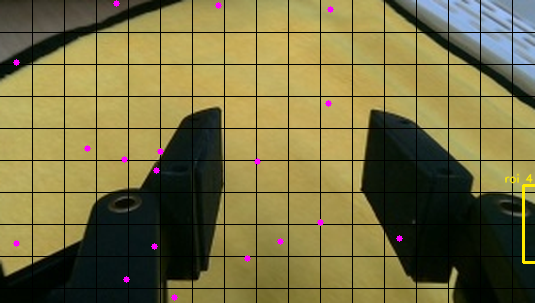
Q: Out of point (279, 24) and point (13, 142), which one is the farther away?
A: Point (279, 24).
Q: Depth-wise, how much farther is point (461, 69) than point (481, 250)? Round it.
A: About 0.17 m.
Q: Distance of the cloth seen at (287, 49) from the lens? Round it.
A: About 0.22 m.
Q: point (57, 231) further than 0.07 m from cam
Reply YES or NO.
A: YES.
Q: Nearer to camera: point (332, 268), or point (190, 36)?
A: Point (332, 268).
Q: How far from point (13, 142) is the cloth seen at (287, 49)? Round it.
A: About 0.15 m.
